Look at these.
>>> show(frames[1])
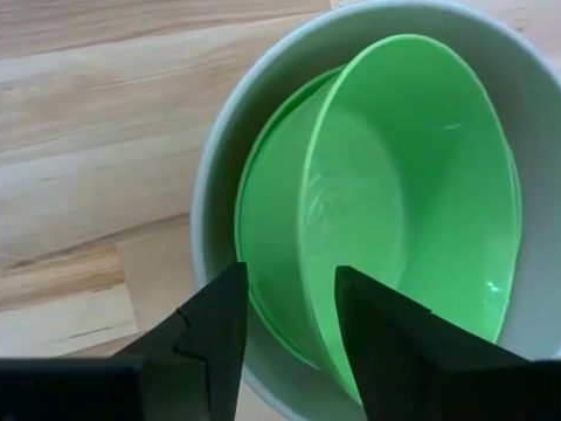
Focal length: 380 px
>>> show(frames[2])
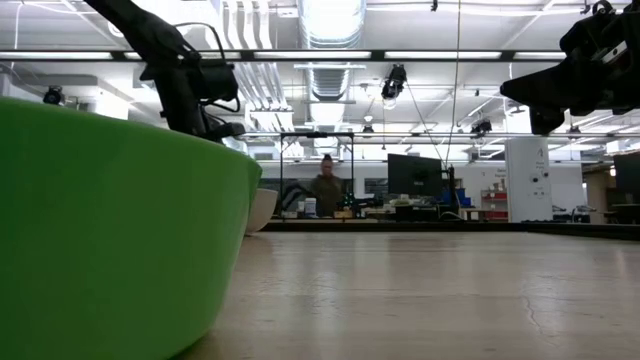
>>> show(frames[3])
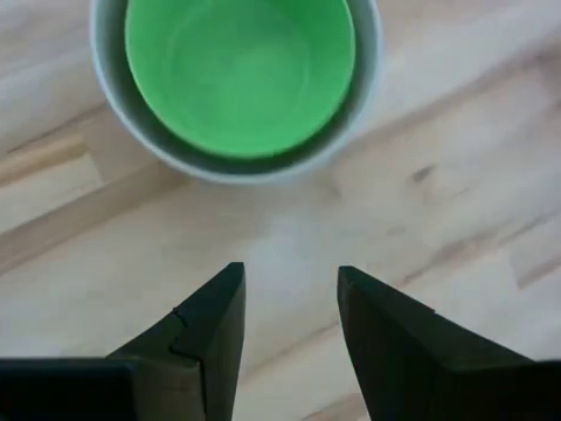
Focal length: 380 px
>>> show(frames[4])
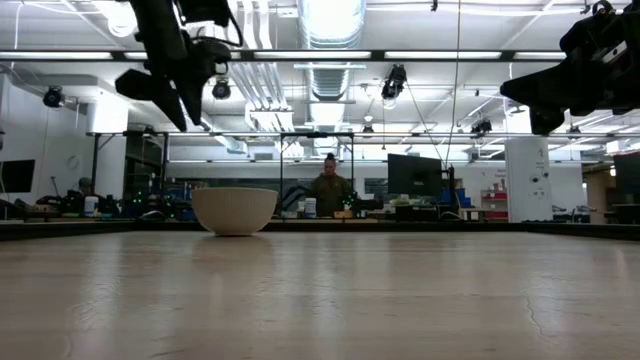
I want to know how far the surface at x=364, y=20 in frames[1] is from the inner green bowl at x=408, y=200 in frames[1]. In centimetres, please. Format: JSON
{"answer_cm": 8.4}
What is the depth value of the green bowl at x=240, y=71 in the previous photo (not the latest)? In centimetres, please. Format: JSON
{"answer_cm": 24.6}
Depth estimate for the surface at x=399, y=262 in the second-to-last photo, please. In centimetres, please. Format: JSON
{"answer_cm": 31.0}
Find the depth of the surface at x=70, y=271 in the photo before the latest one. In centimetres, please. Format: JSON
{"answer_cm": 24.9}
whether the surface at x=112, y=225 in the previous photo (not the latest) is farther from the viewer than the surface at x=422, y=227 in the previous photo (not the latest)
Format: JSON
{"answer": false}
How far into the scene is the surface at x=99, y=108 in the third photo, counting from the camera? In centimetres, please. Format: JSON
{"answer_cm": 24.7}
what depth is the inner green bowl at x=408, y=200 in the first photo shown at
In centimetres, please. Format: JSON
{"answer_cm": 17.9}
